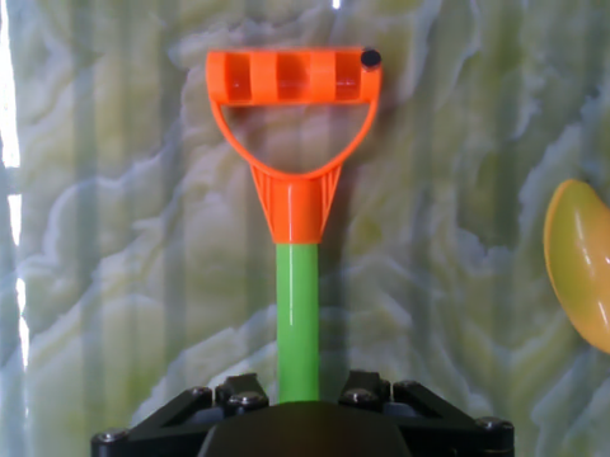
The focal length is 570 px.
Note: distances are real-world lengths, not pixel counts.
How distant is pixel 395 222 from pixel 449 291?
0.04 meters

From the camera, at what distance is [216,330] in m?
0.28

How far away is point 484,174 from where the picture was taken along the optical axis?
272 mm

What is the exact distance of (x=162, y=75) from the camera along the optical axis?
0.27 m

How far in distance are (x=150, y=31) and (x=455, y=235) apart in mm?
172

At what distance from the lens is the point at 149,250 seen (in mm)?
276

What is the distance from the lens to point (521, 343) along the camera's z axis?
0.920ft

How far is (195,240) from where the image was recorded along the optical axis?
0.905 feet

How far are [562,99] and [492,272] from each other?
0.09m

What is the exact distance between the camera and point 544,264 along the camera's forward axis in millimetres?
276

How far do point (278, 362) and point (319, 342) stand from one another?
2.7cm

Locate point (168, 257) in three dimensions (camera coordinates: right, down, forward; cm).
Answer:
(-6.6, 1.4, 27.7)

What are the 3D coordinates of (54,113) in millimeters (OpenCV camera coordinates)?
(-117, -54, 270)

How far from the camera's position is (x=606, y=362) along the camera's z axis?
0.28m

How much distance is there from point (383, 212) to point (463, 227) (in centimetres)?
3.9

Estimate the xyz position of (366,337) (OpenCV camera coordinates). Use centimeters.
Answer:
(3.0, 5.3, 28.0)

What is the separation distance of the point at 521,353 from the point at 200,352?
6.19 inches

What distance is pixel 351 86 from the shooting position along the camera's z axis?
0.25 m
